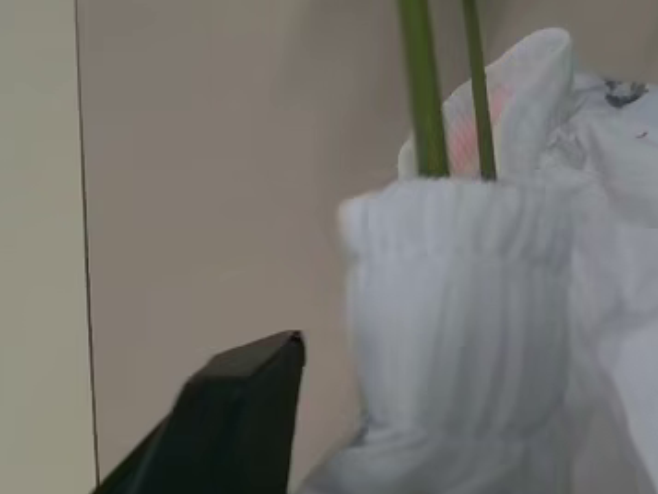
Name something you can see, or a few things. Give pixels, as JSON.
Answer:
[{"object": "shorts", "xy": [474, 299]}]

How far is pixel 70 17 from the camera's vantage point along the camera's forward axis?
0.405m

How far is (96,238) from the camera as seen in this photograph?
1.088 ft

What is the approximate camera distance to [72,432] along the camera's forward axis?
0.952ft

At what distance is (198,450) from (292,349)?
1.09 inches

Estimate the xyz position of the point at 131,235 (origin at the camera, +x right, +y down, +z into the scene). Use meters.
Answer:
(-0.083, -0.004, 0.325)

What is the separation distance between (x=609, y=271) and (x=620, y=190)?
0.032m

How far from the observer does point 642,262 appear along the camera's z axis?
0.235 metres

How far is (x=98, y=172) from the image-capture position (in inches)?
13.76

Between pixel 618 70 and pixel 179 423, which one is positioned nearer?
pixel 179 423

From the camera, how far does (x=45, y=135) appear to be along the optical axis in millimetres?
374

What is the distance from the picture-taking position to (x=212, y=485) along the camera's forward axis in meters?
0.067

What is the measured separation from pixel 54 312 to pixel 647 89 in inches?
10.09

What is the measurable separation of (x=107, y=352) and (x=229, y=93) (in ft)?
0.415

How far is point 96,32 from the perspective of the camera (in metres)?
0.393

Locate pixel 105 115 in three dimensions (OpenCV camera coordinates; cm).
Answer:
(-10.3, -6.1, 36.4)
